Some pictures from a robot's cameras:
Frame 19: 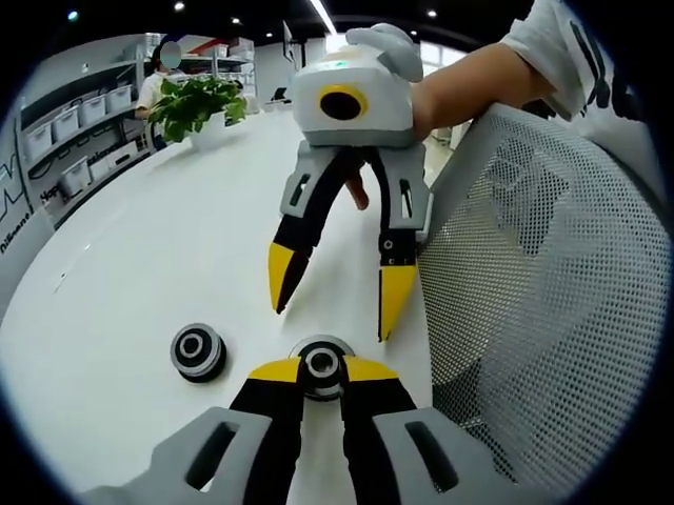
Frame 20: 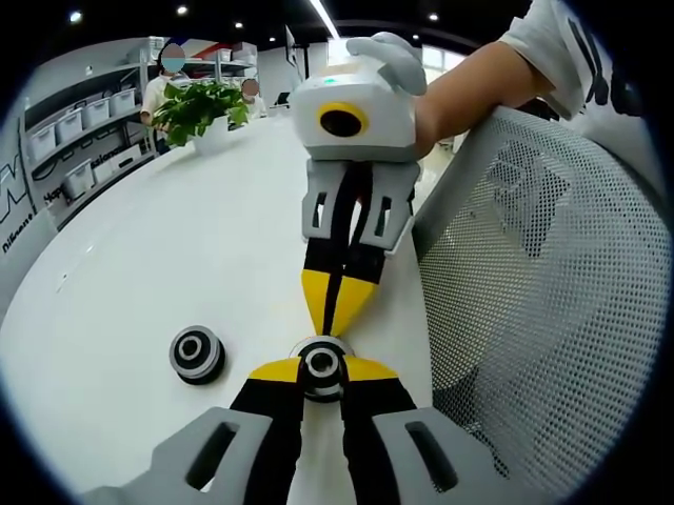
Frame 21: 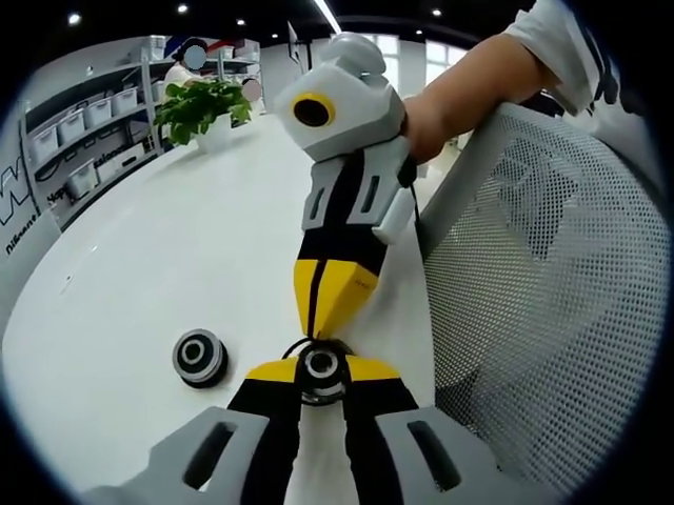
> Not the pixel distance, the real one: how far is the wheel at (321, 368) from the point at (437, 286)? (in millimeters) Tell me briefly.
Straight line: 151 millimetres.
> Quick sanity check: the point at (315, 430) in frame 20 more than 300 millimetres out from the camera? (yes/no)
no
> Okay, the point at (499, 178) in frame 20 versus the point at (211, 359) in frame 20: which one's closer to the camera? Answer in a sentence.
The point at (211, 359) in frame 20 is nearer.
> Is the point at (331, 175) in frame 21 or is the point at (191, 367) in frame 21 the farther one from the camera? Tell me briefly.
the point at (331, 175) in frame 21
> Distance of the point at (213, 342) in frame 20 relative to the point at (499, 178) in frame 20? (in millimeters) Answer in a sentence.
I get 279 millimetres.
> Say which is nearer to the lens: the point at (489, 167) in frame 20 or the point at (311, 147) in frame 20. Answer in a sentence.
The point at (311, 147) in frame 20 sits closer.
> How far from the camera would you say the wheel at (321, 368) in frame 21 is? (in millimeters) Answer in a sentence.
It's roughly 124 millimetres from the lens.
